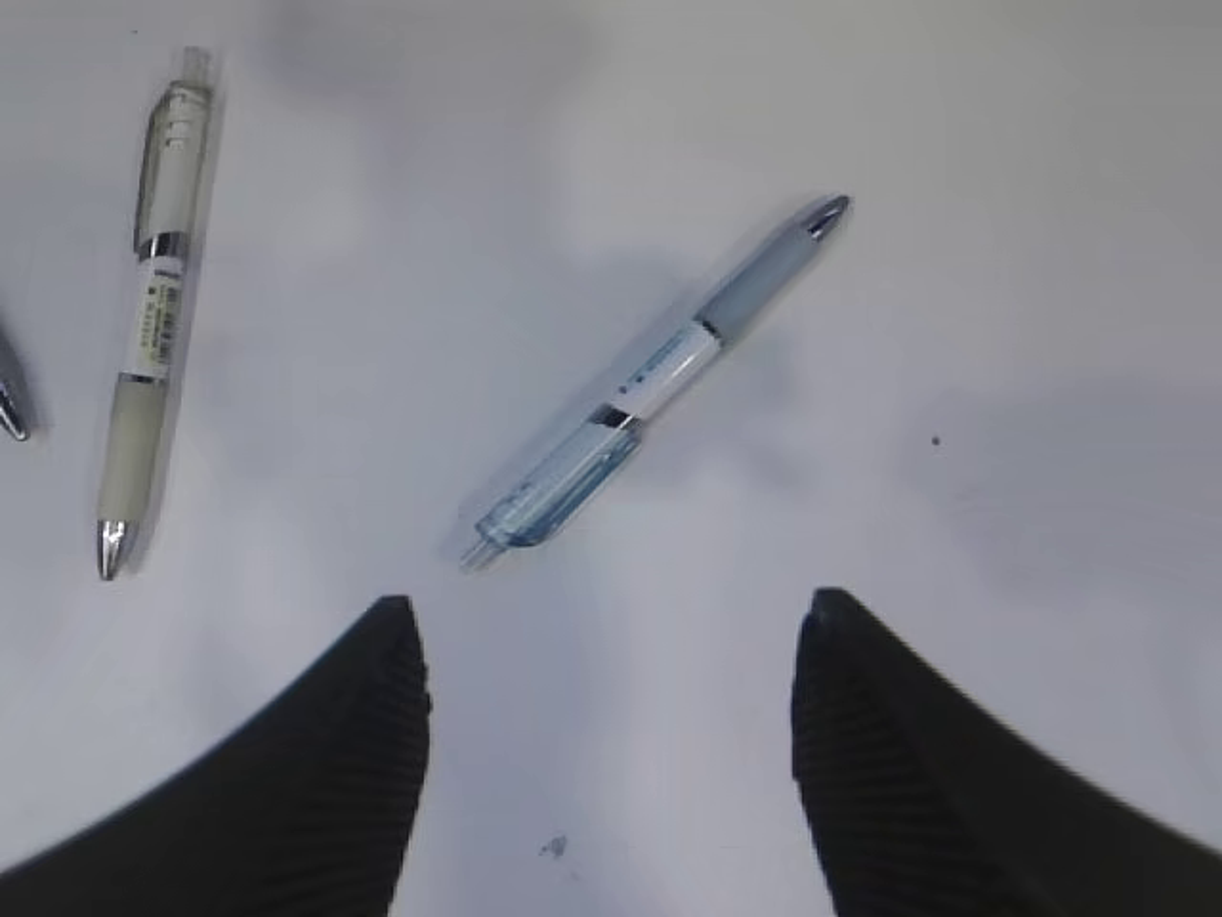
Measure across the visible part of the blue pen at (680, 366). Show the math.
Real size: about 14.4 cm
Opposite edges: (474, 568), (849, 202)
Size in the image = sqrt((849 - 474)^2 + (568 - 202)^2) = 524 px
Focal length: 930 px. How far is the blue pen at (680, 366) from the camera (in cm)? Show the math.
Distance = focal length * real size / size in the image = 930 * 14.4 / 524 = 25.6 cm
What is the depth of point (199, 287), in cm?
26.4
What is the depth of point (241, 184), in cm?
26.7
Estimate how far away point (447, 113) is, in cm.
26.9
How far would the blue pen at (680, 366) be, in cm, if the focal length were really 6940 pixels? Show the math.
Distance = focal length * real size / size in the image = 6940 * 14.4 / 524 = 190.7 cm
